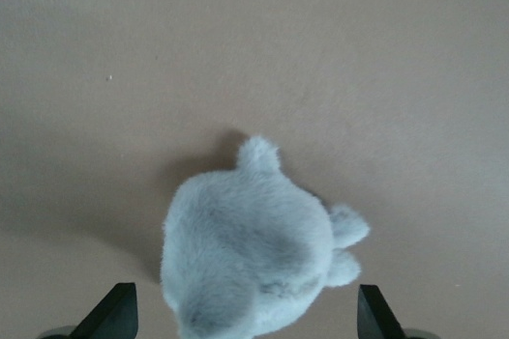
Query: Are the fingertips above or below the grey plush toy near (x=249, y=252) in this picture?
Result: Below
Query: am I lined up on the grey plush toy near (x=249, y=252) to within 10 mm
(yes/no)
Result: No
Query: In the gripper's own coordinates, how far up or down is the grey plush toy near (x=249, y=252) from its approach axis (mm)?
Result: 20 mm up
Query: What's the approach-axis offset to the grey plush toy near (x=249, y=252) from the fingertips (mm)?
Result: 11 mm
